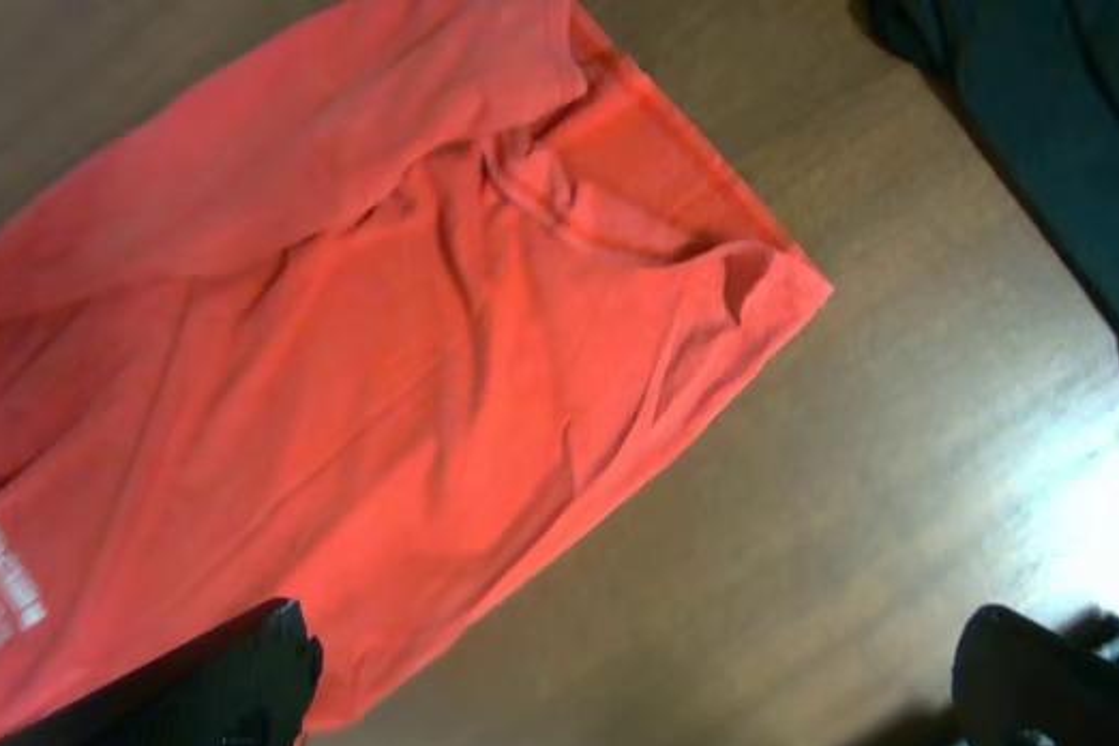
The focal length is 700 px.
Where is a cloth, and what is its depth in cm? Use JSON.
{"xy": [361, 324], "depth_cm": 42.7}
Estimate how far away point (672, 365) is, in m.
0.408
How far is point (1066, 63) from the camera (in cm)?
37.0
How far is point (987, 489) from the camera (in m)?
0.391
